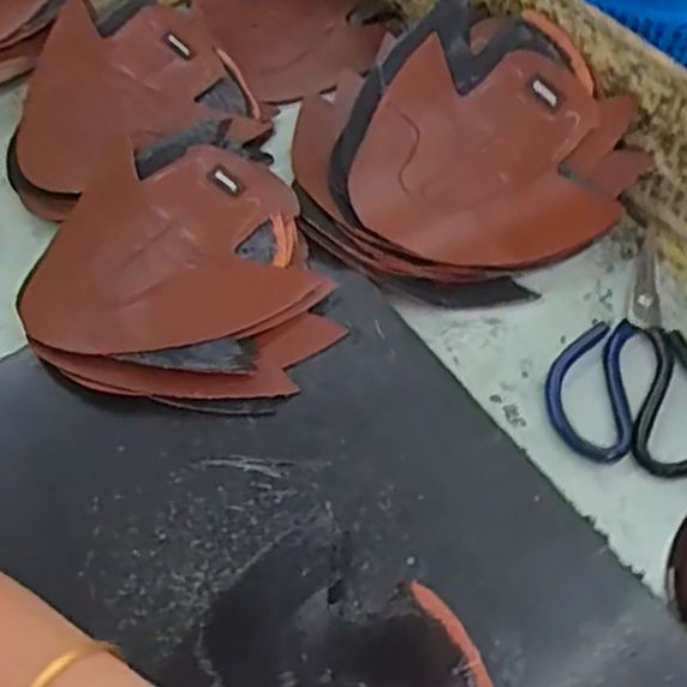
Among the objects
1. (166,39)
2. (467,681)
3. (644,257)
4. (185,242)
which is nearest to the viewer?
(467,681)

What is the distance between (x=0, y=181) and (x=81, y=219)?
10.5 centimetres

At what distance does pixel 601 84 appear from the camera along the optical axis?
55.2 cm

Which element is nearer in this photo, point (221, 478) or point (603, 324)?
point (221, 478)

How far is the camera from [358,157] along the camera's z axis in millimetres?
566

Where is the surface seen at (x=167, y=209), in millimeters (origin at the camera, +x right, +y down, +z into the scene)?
(-118, -89, 525)

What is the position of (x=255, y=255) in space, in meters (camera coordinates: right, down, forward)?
(-0.057, -0.056, 0.507)

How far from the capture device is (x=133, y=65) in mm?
632

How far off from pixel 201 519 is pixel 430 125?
0.321 metres

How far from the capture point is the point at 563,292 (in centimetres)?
55.5

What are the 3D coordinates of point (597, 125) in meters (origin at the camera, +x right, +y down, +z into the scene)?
(0.172, -0.148, 0.554)

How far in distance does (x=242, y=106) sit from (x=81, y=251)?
197 mm

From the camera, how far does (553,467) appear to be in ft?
1.604

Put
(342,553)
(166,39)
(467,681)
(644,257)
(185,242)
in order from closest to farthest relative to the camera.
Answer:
(467,681)
(342,553)
(185,242)
(644,257)
(166,39)

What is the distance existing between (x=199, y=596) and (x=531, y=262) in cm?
32.1

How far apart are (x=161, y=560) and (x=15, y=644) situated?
116 millimetres

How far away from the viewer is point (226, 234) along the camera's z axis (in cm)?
51.1

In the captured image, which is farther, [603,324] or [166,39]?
[166,39]

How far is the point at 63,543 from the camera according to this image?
1.418 ft

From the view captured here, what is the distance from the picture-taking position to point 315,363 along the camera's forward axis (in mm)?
489

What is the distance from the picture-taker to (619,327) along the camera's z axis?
0.536 metres

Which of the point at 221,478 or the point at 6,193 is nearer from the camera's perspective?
the point at 221,478

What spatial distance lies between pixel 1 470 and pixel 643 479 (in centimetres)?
38.4
